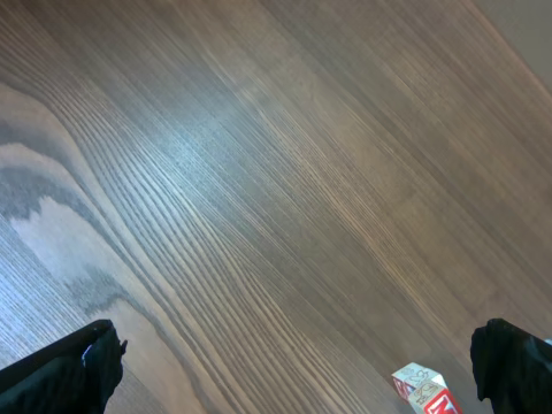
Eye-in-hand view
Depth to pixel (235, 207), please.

Estimated at 42.4 cm.

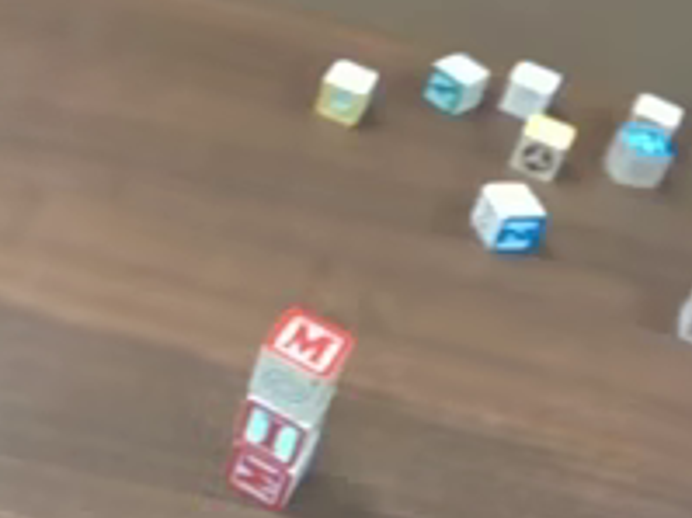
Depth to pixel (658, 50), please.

Estimated at 89.1 cm.

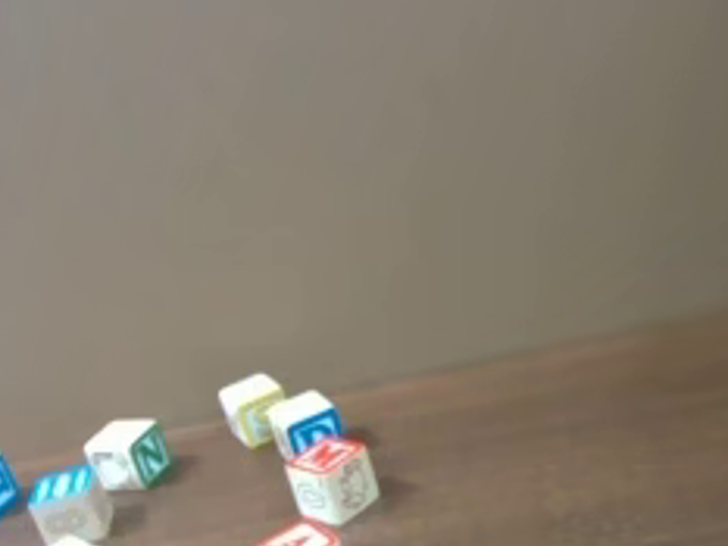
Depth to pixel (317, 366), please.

Estimated at 64.8 cm.

